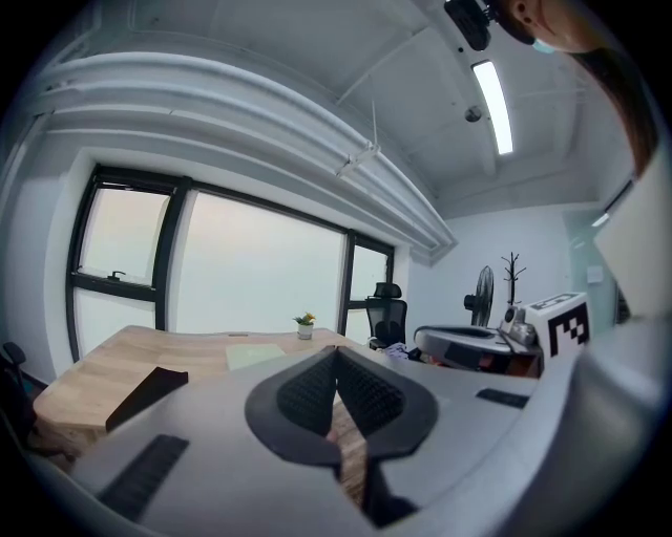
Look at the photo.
Q: How far away does the spot at pixel (250,183) sit from the point where this was shot (centimeters)?
A: about 100.6 cm
Q: The spot at pixel (350,167) — depth (centimeters)?
A: about 107.5 cm
Q: The spot at pixel (301,234) vs the spot at pixel (205,343): how much deeper into the scene is the first (centimeters)?
A: about 93.4 cm
Q: Compute the depth of the spot at pixel (203,244) in camera coordinates. I need it in centimeters.
A: about 103.5 cm
Q: Which of these two is further from the camera: the spot at pixel (404,140), the spot at pixel (359,166)?
A: the spot at pixel (404,140)
